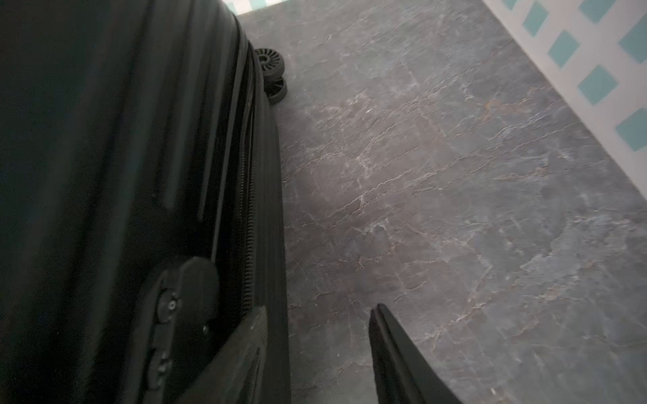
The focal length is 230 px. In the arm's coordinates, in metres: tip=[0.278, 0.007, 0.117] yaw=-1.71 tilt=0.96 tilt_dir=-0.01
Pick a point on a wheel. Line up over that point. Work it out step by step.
Wheel: pixel (270, 59)
Spot straight below the gripper: (342, 325)
Gap right in the picture ≈ -0.086 m
Gap up in the picture ≈ 0.308 m
Picture right, in the arm's axes = (cos(yaw), sin(yaw)) = (cos(-1.71), sin(-1.71)) = (-0.139, -0.990)
Picture up, in the arm's axes = (-sin(yaw), cos(yaw)) = (0.990, -0.139)
Move = gap right × picture right + gap up × picture up = -0.086 × (-0.139, -0.990) + 0.308 × (0.990, -0.139) = (0.317, 0.042) m
Target = tip + move = (0.278, 0.007) + (0.317, 0.042) = (0.595, 0.049) m
Length of the move = √(0.317² + 0.042²) = 0.320 m
Lined up before the move (within 0.02 m)? 0.320 ≥ 0.02, so no
